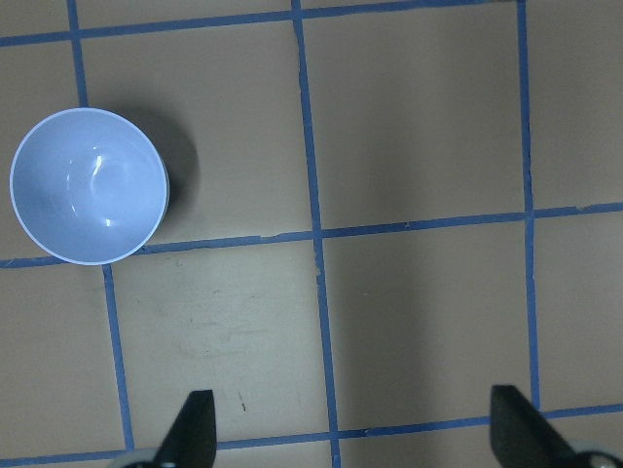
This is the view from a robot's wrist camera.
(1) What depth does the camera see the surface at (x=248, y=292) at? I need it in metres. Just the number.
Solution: 0.514
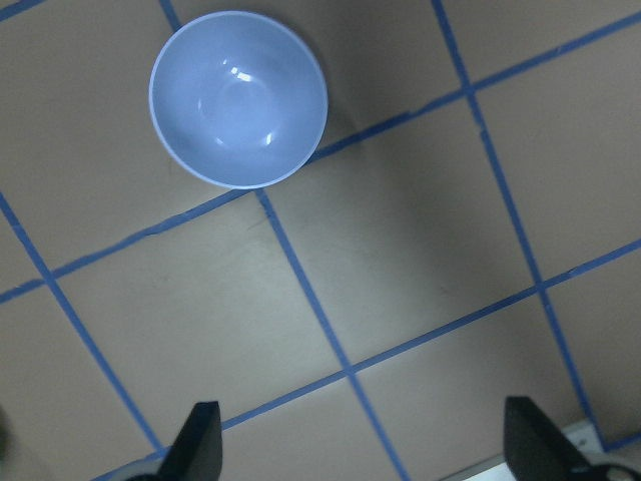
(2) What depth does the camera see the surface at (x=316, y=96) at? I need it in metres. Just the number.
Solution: 0.414
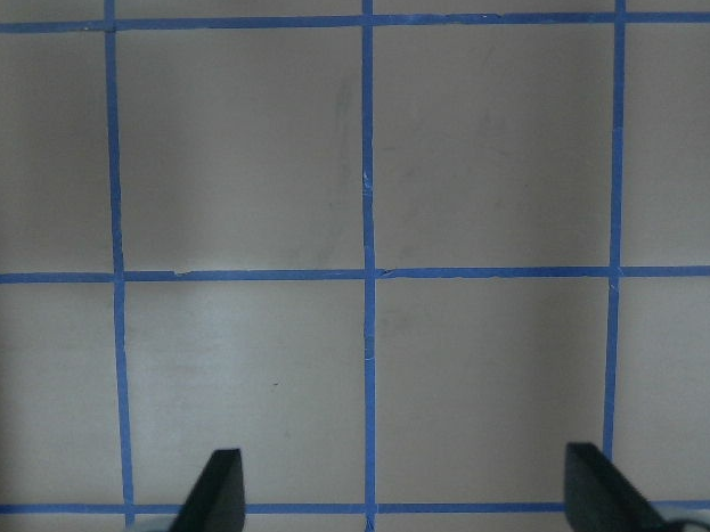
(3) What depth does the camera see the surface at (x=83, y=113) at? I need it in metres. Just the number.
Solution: 0.512
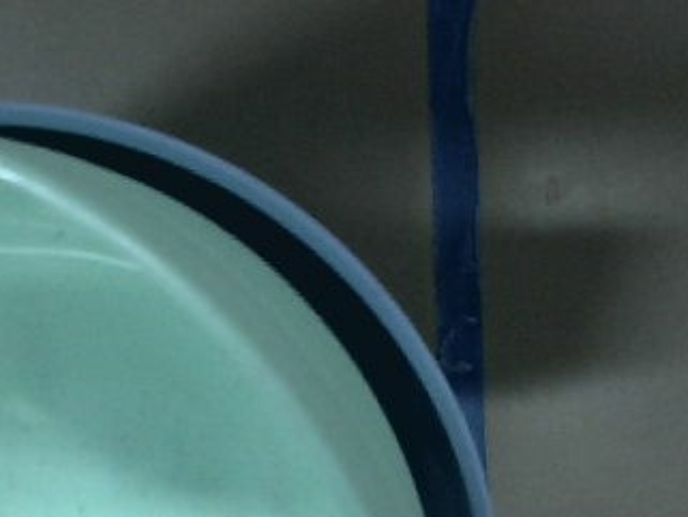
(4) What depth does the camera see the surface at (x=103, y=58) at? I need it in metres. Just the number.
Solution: 0.215
